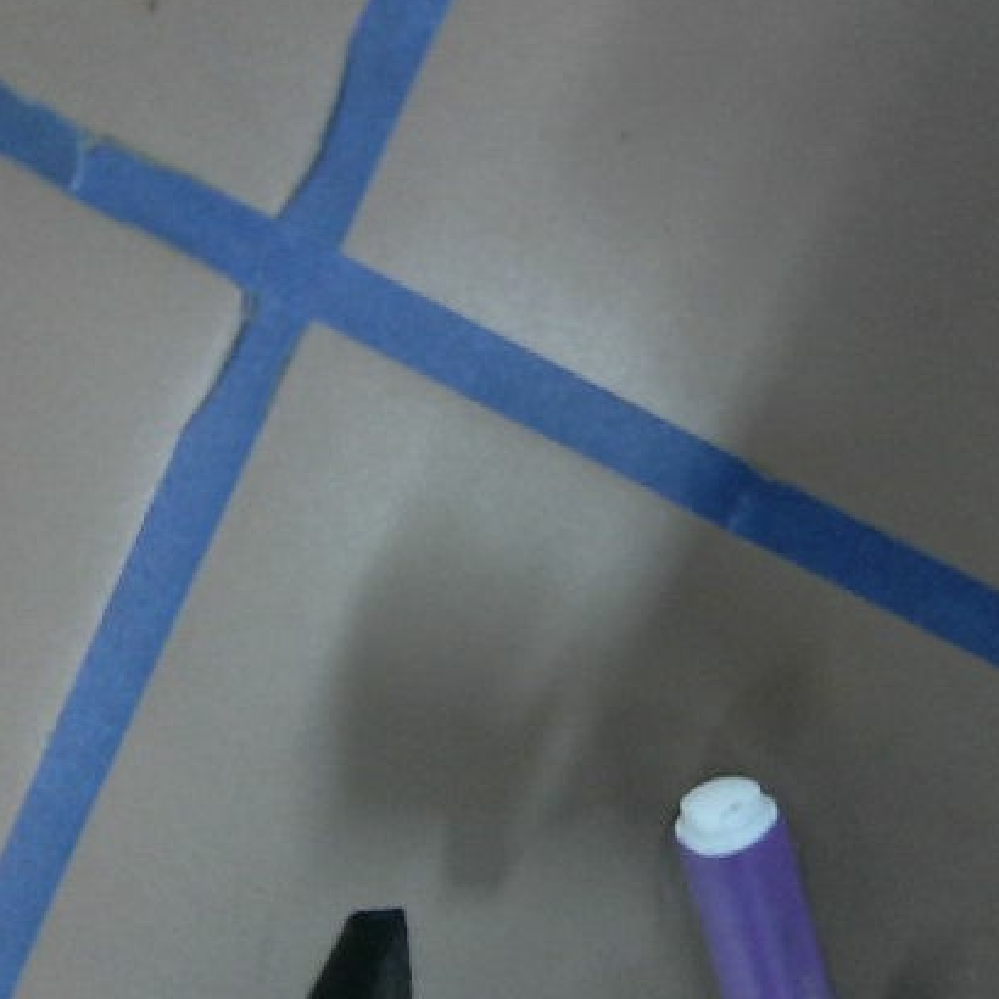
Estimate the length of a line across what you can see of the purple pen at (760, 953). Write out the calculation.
True span ~ 1.6 cm
Edge pixels: (713, 968), (814, 938)
Span in the image = sqrt((814 - 713)**2 + (968 - 938)**2) = 105 px
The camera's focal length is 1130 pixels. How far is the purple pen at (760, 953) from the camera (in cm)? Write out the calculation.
Depth = focal length * true span / span in the image = 1130 * 1.6 / 105 = 17.2 cm
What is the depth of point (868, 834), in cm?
17.2
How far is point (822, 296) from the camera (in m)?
0.155
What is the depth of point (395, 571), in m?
0.164
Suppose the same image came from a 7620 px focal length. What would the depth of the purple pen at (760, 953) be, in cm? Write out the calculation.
Depth = focal length * true span / span in the image = 7620 * 1.6 / 105 = 116.1 cm
